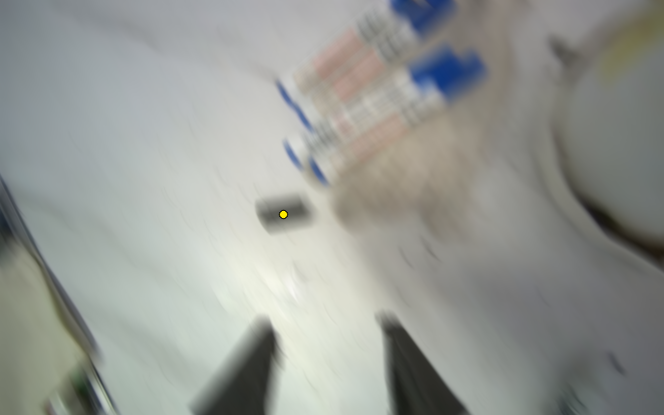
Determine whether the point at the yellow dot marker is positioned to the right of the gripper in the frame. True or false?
false
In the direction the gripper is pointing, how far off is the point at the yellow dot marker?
Around 91 mm to go.
